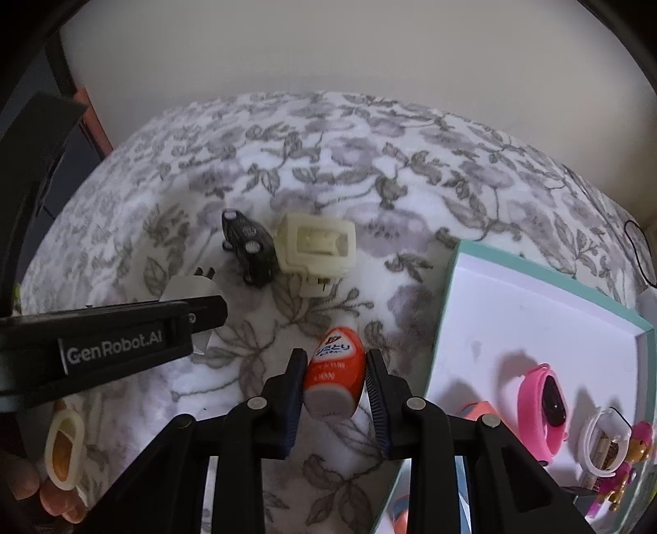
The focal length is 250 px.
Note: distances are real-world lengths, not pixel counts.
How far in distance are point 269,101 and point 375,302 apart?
430 millimetres

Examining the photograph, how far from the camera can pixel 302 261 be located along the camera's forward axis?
0.503 ft

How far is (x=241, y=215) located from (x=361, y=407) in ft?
0.534

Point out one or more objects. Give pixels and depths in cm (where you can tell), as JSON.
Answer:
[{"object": "car", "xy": [246, 247], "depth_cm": 16.0}, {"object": "white clip", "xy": [596, 444]}, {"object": "pink wristband", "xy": [542, 407]}, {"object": "small orange bottle", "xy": [335, 370], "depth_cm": 9.7}]

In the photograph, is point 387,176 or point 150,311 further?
point 387,176

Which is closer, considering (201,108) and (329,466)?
(329,466)

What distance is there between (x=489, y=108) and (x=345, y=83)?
0.819ft

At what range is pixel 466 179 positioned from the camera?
0.219 meters

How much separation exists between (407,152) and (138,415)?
365 mm

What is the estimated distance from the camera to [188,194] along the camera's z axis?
247mm

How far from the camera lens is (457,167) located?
0.231 m

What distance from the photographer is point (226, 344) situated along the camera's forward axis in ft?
0.539

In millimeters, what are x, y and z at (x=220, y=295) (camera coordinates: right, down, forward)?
(-71, 3, 148)

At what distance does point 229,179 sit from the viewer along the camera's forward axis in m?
0.248

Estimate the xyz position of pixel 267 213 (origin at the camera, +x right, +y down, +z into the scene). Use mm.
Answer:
(-59, -69, 217)

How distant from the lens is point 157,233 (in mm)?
224

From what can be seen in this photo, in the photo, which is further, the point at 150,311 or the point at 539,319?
the point at 539,319

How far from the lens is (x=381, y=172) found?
0.226 m
